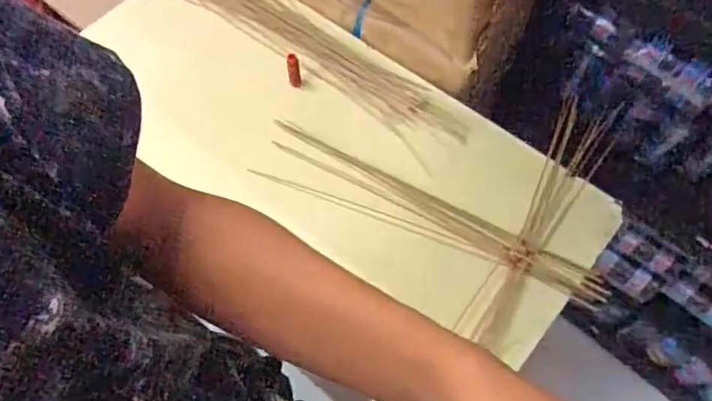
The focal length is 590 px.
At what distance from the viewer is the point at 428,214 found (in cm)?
75.9

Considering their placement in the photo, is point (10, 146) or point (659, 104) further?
point (659, 104)

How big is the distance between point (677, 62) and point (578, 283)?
0.351 metres

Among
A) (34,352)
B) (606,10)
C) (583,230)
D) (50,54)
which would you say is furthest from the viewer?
(606,10)

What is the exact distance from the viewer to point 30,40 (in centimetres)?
27.5

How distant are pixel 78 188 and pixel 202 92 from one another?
0.603m

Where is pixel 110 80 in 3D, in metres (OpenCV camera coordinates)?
(-0.133, -0.065, 0.312)

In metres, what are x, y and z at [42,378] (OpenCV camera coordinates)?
(-0.130, 0.074, 0.238)

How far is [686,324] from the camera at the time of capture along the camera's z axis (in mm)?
1148

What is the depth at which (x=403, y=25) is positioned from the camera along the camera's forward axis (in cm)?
84.1

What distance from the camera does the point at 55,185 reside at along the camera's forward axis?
0.885ft

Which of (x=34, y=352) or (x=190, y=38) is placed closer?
(x=34, y=352)

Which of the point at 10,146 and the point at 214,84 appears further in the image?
the point at 214,84

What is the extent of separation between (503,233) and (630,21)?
37.6cm

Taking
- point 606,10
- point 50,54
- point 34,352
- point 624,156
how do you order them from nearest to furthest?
point 34,352 < point 50,54 < point 606,10 < point 624,156

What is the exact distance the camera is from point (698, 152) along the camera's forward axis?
0.912m

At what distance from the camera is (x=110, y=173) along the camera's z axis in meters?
0.299

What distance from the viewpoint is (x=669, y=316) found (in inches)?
45.54

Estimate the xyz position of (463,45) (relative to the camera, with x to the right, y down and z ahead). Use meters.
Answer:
(0.140, -0.203, 0.773)

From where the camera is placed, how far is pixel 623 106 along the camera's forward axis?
92.2 centimetres

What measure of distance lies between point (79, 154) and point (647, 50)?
0.790 meters

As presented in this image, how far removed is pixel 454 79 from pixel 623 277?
577 millimetres

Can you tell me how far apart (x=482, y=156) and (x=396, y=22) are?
9.15 inches
